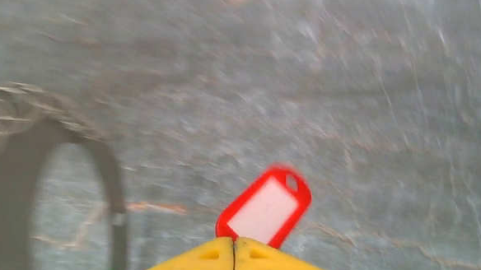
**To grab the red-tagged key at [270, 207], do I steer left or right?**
Right

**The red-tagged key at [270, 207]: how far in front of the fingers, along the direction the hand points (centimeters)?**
1.6cm

